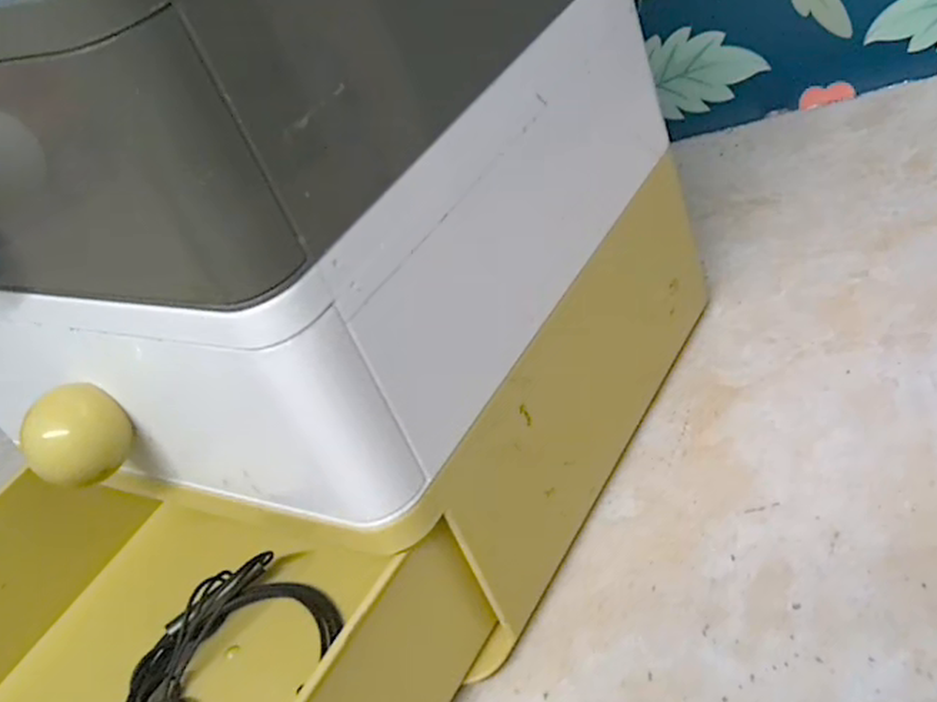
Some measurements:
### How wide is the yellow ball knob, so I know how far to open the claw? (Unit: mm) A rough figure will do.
29

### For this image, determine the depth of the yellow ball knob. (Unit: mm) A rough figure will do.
273

